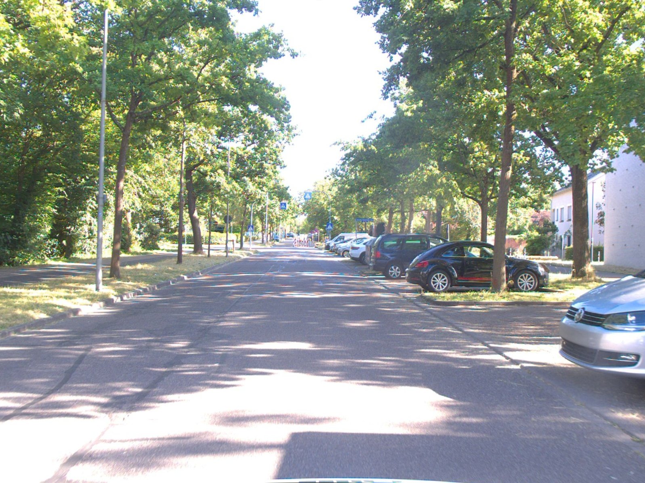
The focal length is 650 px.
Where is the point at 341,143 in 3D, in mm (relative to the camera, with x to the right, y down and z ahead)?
(859, -4273, 29633)

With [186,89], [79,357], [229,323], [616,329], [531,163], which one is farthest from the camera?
[531,163]

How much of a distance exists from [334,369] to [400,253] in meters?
18.3

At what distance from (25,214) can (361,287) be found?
1518cm

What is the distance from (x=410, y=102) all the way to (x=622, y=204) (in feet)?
56.0

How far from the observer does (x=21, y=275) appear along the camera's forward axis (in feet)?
71.7

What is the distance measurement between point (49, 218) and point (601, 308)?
3255 centimetres

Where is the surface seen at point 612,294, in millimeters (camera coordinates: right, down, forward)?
(3096, 536, 6992)

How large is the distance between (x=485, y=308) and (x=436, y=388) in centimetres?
832

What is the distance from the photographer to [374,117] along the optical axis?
104 ft

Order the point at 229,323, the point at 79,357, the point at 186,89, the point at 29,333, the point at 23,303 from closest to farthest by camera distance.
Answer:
1. the point at 79,357
2. the point at 29,333
3. the point at 229,323
4. the point at 23,303
5. the point at 186,89

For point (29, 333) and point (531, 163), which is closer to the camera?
point (29, 333)

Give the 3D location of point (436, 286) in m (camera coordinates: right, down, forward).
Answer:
(3.32, 1.24, 18.99)

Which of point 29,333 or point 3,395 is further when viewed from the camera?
point 29,333

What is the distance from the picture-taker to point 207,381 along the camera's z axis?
697cm

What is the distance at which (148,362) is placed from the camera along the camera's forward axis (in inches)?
320

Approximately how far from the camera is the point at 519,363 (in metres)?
8.16

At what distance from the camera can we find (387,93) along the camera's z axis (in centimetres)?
2013

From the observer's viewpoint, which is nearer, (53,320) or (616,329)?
(616,329)

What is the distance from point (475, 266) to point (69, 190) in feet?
83.1

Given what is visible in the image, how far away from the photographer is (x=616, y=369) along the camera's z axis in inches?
251

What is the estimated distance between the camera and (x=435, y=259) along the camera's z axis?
749 inches

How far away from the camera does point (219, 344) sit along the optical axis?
372 inches
